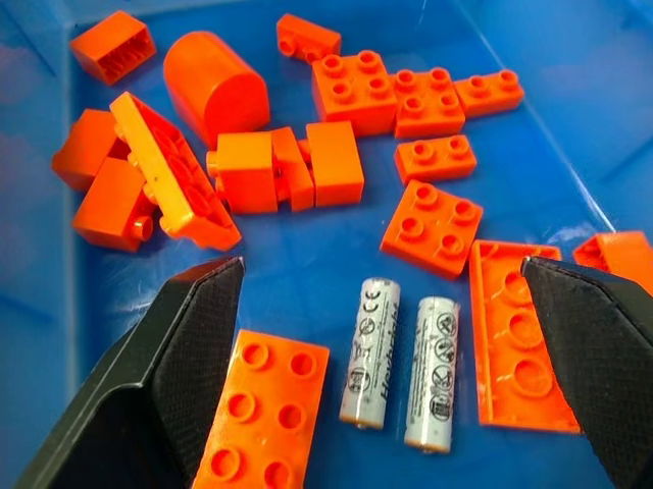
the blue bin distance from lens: 18.1 centimeters
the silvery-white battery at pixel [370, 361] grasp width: 1.3 centimeters
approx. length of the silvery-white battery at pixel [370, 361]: 5.1 centimeters
